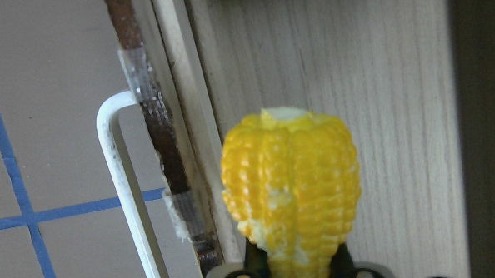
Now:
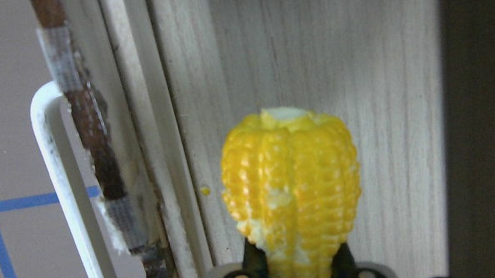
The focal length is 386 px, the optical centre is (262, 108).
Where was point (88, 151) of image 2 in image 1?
[158, 152]
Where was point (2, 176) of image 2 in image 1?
[45, 188]
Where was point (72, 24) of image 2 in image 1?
[146, 45]
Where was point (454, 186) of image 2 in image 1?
[471, 179]
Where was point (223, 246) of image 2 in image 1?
hidden
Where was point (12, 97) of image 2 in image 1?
[55, 114]
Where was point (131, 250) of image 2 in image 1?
[193, 238]
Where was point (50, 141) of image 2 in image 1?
[113, 148]
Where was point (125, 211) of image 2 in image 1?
[188, 203]
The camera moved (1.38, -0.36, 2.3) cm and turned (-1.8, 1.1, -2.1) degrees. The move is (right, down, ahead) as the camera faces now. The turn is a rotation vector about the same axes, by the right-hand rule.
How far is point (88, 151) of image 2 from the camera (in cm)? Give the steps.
Same point in image 1: (158, 152)
Lens distortion: small
Without the rotation = (158, 152) rotated by (1.8, -1.1, 2.1) degrees = (149, 136)
Parallax in x = 149 − 88 = 61 px
Pixels from centre = 149 − 262 = -113 px
Depth = (focal length × move right − pixels from centre × move ahead) ÷ parallax = (386 × 1.38 − (-113) × 2.3) ÷ 61 = (532.68 − (-259.9)) ÷ 61 = 792.58 ÷ 61 = 13.0 cm
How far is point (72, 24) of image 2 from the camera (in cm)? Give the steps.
Same point in image 1: (146, 45)
Lens distortion: small
Without the rotation = (146, 45) rotated by (1.8, -1.1, 2.1) degrees = (140, 28)
Parallax in x = 140 − 72 = 68 px
Pixels from centre = 140 − 262 = -122 px
Depth = (focal length × move right − pixels from centre × move ahead) ÷ parallax = (386 × 1.38 − (-122) × 2.3) ÷ 68 = (532.68 − (-280.6)) ÷ 68 = 813.28 ÷ 68 = 12.0 cm
